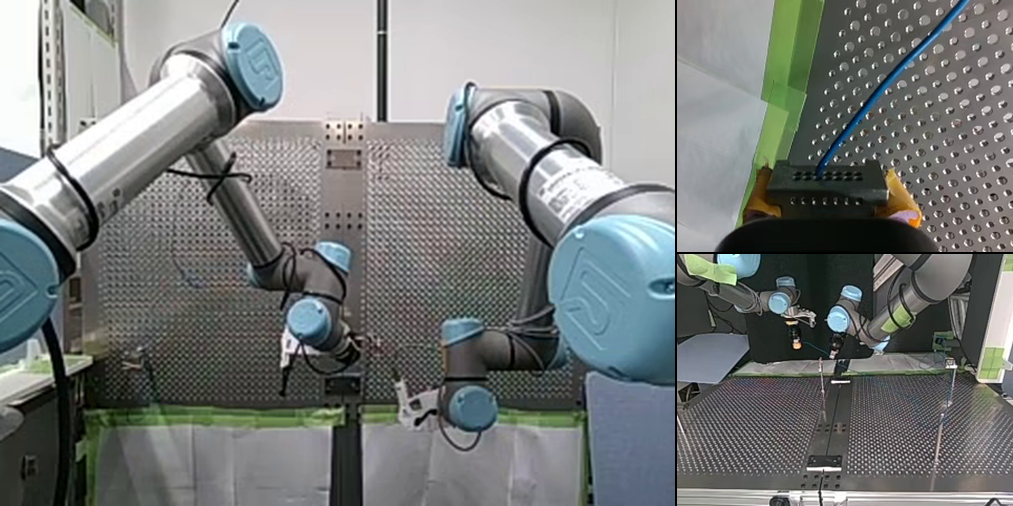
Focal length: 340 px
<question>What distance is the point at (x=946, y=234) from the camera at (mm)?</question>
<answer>About 372 millimeters from the camera.</answer>
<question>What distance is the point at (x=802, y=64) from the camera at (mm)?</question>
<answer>About 348 millimeters from the camera.</answer>
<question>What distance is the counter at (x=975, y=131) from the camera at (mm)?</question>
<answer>About 333 millimeters from the camera.</answer>
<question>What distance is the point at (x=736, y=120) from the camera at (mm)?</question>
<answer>About 394 millimeters from the camera.</answer>
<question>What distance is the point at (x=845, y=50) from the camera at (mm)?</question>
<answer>About 334 millimeters from the camera.</answer>
